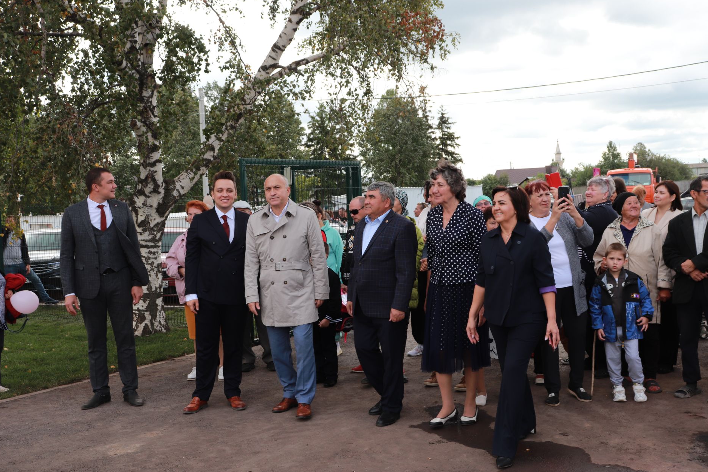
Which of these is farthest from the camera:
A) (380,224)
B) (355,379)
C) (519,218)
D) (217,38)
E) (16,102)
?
(217,38)

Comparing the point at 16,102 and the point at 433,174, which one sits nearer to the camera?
the point at 433,174

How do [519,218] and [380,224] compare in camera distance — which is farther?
[380,224]

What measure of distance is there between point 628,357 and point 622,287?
2.17ft

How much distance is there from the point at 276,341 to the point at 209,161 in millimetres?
5225

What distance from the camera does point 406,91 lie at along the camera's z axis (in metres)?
12.2

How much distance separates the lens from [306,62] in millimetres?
10882

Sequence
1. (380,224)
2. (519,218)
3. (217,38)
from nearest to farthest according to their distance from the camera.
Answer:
1. (519,218)
2. (380,224)
3. (217,38)

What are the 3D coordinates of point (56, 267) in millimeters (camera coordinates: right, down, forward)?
(-6457, 689, 13489)

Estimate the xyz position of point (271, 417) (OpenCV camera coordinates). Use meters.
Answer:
(-0.73, 1.62, 5.56)

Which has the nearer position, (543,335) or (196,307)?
(543,335)

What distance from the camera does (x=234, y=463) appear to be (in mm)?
4453

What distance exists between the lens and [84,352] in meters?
8.81

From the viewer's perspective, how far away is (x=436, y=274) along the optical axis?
5.16m

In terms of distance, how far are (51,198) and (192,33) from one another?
3.23 m

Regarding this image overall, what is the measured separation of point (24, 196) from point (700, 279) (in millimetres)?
8301

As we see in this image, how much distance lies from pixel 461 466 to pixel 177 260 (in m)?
4.20

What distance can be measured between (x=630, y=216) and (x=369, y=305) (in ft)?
9.67

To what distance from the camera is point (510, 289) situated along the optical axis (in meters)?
4.36

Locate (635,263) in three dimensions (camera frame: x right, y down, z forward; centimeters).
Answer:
(283, 28, 620)

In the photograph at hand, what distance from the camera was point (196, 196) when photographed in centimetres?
1405

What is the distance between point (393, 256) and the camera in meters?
5.32

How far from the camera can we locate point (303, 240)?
5.62 meters
